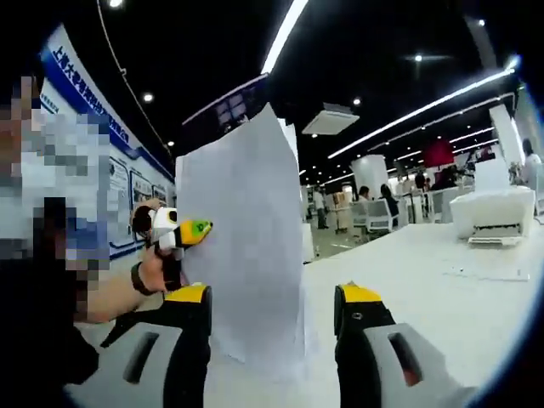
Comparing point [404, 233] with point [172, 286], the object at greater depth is point [404, 233].
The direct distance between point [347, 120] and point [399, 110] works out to 5.0 feet.
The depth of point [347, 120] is 9.7 feet.
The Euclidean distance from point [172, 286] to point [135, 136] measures 10.0 feet.
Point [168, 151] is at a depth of 12.0 feet.
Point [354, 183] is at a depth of 16.3 feet.
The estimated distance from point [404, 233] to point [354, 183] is 15.3 feet.
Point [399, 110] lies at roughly 9.4 feet from the camera.
